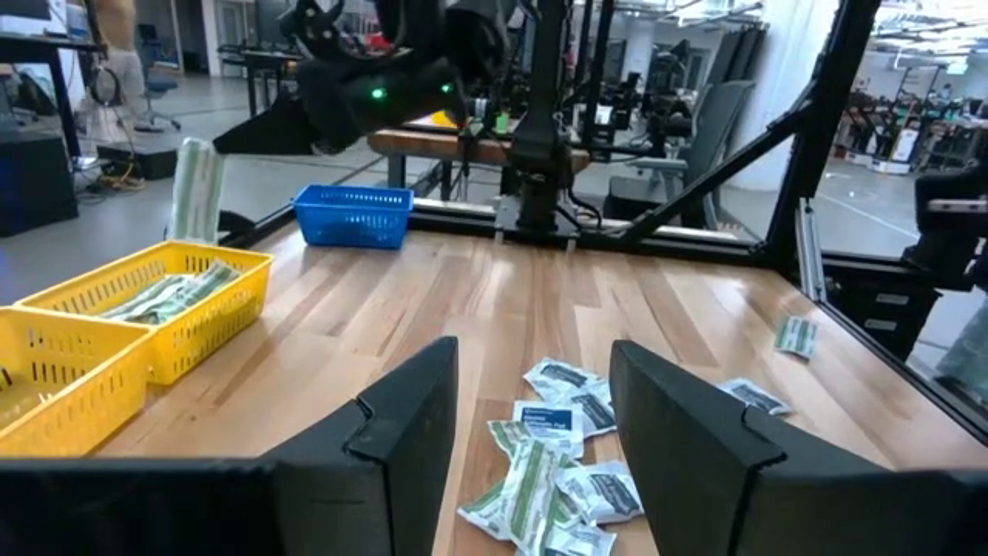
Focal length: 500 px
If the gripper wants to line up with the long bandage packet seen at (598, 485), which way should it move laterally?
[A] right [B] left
A
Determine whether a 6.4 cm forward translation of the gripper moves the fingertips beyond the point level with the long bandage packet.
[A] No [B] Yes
A
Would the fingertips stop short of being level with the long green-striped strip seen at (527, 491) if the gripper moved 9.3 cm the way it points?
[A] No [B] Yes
B
